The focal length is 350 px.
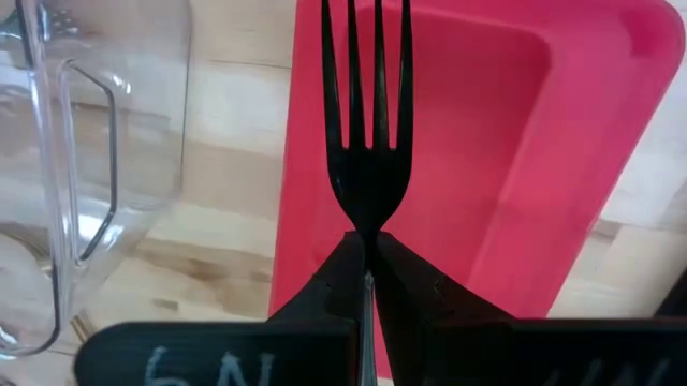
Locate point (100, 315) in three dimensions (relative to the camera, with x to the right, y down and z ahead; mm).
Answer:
(-200, 104, 287)

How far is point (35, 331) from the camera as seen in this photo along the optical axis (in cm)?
30.1

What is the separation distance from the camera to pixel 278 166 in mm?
218

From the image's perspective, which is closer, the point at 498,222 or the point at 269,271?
the point at 498,222

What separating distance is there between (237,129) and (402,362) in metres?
0.17

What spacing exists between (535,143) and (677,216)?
3.77 inches

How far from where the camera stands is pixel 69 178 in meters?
0.24

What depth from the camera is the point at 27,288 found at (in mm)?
283

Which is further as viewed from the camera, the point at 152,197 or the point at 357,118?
the point at 152,197

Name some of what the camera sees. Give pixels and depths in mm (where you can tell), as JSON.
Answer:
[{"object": "black fork", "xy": [369, 182], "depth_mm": 100}, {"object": "tines", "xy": [381, 86]}]

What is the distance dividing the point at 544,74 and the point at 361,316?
0.18 meters

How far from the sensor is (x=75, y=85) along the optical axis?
21.3cm

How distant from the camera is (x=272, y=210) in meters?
0.23

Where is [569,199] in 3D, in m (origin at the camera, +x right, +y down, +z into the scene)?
(0.135, 0.006, 0.205)

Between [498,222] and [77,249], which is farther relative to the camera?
[77,249]

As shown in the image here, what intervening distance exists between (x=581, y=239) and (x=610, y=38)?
115 millimetres

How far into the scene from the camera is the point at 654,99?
17.9 centimetres

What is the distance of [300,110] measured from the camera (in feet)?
0.67
